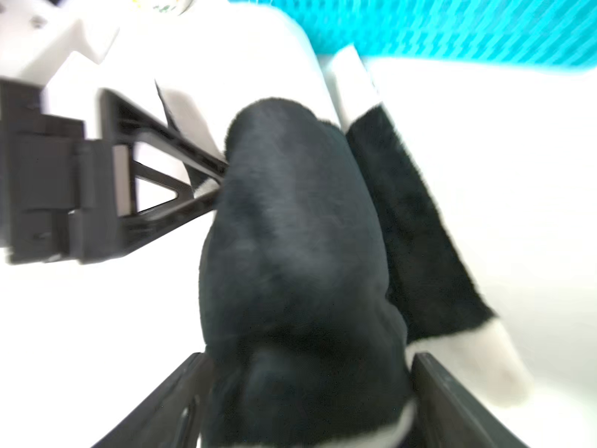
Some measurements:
### Is it the surface at 44,119 or the surface at 269,35 that's closer to the camera?
surface at 44,119

### which one closer to camera, the surface at 579,282 or the surface at 187,312?
surface at 579,282

### How long would a straight line from the surface at 78,389 to the surface at 568,23 be in m? Digits only.
0.443

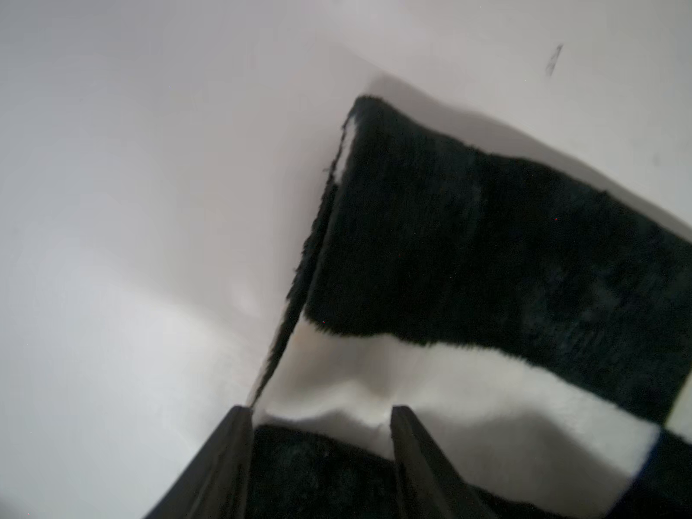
### Is it the surface at 344,251 or the surface at 247,327 that's closer to the camera?
surface at 344,251

### How long would a straight line from the surface at 500,405 to the surface at 16,152 be in m? Digits only.
0.232

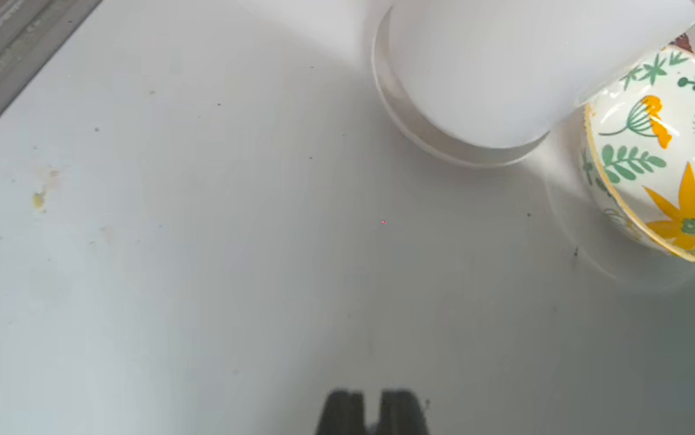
### How long would a straight line from the surface at 537,199 to the surface at 20,3 be in m? Digits only.
0.332

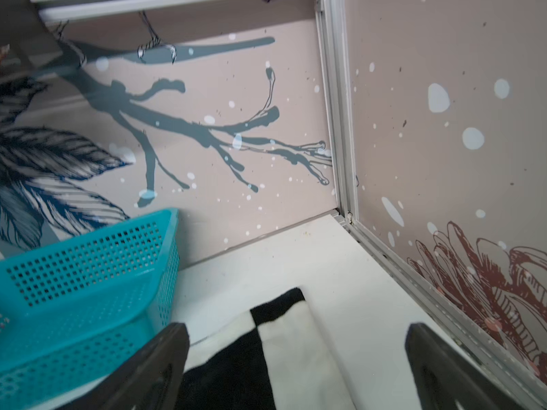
### How long would a straight line from the surface at 464,319 to the surface at 248,190 be in m? Digits only.
0.437

